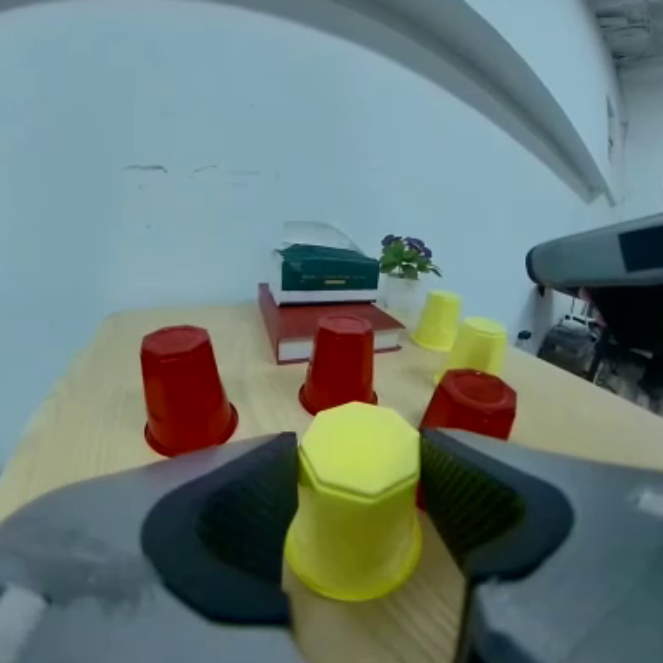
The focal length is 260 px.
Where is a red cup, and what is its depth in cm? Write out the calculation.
Position in the image: (338, 375)
Edges: (309, 365), (373, 362)
Size in pixels = sqrt((373 - 309)^2 + (365 - 362)^2) = 64 px
Actual size: about 5.3 cm
Distance = focal length * actual size / size in pixels = 260 * 5.3 / 64 = 21.5 cm
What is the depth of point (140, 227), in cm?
36.3
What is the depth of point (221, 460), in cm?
6.4
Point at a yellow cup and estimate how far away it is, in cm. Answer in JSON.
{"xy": [354, 538], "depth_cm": 7.7}
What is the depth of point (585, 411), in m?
0.231
